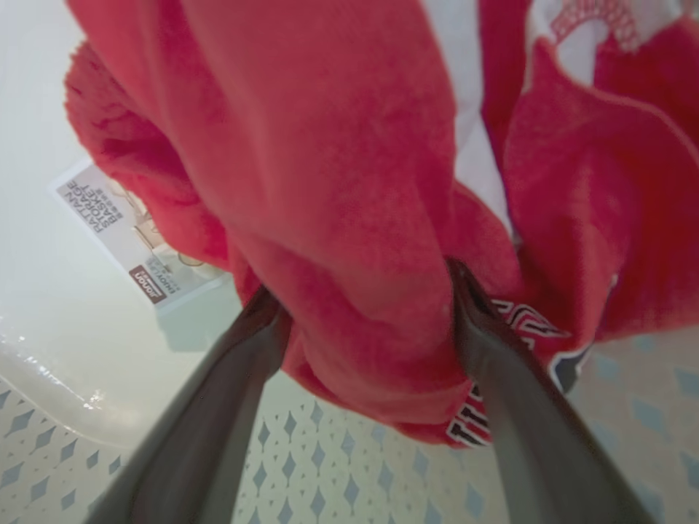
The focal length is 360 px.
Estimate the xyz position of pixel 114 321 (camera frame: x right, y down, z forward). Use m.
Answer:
(-0.107, 0.027, 0.165)

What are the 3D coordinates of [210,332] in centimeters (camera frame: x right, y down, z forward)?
(-6.4, 3.2, 16.8)

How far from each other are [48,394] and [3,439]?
2.2 centimetres

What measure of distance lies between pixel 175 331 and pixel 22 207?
7.9 cm

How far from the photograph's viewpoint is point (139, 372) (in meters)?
0.175

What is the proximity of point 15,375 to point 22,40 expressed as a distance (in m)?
0.129

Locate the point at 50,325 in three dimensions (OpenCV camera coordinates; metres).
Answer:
(-0.131, 0.028, 0.158)

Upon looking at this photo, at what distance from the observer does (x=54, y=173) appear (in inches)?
5.41

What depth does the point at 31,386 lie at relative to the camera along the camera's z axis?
151mm

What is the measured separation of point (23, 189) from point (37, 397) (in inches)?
3.43

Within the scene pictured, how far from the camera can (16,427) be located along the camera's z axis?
0.466ft

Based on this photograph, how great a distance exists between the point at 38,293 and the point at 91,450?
73 mm

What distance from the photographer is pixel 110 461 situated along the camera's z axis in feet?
0.534

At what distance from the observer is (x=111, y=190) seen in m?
0.140

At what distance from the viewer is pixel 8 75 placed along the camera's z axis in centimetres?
11.8

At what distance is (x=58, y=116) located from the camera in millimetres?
128

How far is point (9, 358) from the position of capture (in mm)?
148
